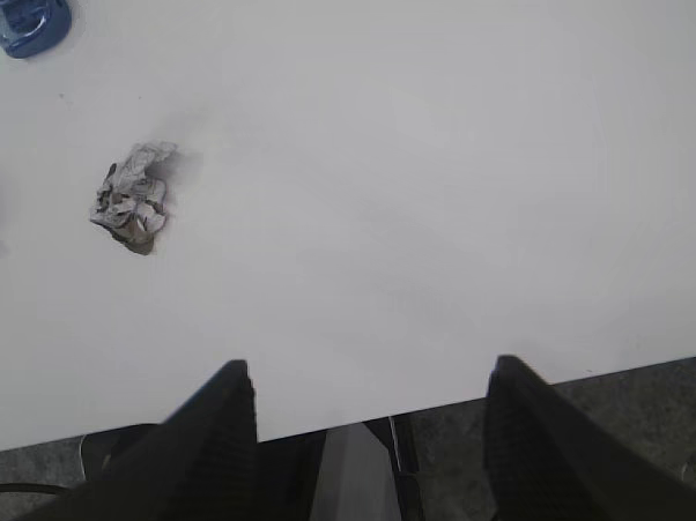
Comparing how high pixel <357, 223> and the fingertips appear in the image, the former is higher.
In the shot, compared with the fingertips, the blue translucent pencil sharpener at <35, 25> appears higher.
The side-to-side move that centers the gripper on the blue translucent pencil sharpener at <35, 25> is 17.2 cm left.
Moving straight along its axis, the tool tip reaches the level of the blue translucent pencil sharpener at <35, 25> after 23.4 cm.
